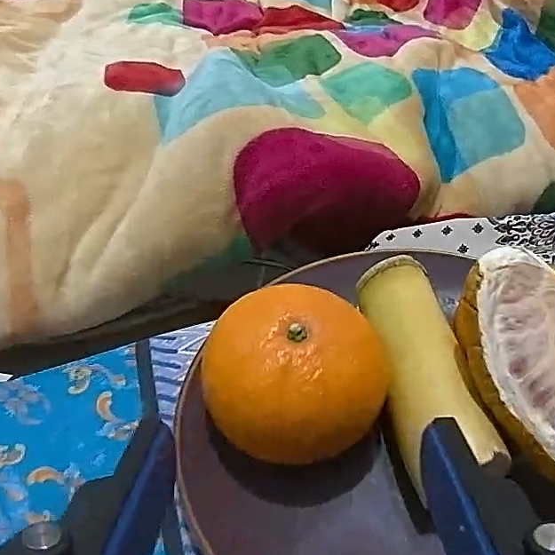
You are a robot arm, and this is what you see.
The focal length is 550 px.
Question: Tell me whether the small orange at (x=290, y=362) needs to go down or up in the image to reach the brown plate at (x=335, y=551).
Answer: down

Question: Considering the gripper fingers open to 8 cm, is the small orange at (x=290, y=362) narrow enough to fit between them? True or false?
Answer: true

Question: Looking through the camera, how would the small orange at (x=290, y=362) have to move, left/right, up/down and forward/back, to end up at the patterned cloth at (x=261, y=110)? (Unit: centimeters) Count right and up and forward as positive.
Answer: (-2.6, 16.2, 22.8)

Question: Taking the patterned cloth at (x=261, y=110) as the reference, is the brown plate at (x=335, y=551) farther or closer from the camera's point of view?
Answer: closer

